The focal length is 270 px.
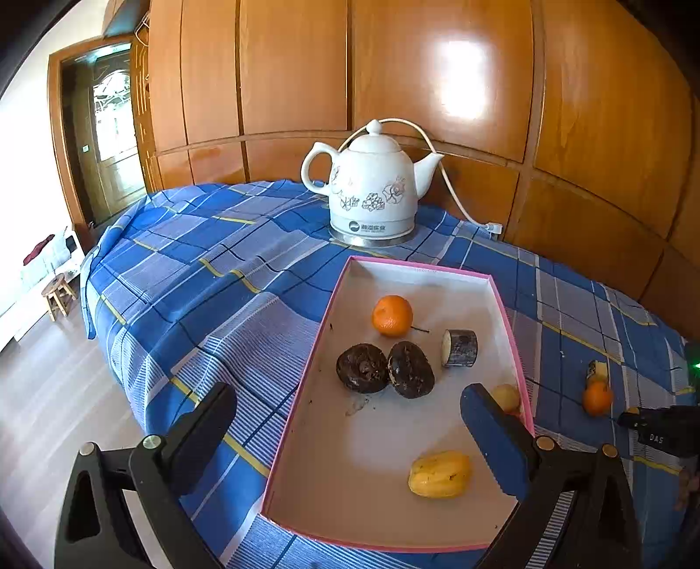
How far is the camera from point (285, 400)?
21.9 cm

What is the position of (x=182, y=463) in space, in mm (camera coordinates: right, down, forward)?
(-50, 48, 59)

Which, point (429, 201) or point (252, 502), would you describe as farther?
point (429, 201)

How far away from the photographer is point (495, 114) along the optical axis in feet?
1.135

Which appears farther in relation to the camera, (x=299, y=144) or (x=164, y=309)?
(x=299, y=144)

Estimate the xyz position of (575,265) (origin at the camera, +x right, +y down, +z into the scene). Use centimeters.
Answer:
(47.8, -8.5, 41.0)

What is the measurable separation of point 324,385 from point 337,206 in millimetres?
288

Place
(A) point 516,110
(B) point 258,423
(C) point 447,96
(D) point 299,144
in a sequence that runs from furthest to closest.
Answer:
(D) point 299,144 → (C) point 447,96 → (A) point 516,110 → (B) point 258,423

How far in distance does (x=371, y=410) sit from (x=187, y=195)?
2.639ft

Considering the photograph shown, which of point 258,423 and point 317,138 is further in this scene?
point 317,138

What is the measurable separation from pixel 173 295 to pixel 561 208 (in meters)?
0.682

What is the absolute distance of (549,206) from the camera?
1.272 feet

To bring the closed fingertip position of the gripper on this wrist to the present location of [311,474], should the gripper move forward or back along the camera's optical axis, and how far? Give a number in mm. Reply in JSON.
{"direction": "forward", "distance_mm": 38}

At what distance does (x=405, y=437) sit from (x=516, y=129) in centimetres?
52.3

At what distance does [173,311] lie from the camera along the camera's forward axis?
0.990 feet

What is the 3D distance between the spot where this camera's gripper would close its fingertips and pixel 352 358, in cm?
9.3

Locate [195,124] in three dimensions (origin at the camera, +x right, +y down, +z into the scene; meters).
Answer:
(-0.567, -0.671, 0.713)

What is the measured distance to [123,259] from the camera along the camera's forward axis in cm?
43.3

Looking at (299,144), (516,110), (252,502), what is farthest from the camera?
(299,144)

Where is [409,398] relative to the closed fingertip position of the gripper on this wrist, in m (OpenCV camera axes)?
(0.050, 0.042, 0.076)

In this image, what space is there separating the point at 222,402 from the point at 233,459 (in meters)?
0.132

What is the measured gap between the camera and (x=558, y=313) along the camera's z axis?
30.9 centimetres

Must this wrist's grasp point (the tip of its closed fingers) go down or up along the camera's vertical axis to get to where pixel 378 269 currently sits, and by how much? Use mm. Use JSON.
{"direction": "up", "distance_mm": 80}

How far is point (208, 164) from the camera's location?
31.78 inches

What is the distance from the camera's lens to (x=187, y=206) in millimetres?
626

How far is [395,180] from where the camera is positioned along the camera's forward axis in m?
0.361

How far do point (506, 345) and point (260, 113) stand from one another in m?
0.790
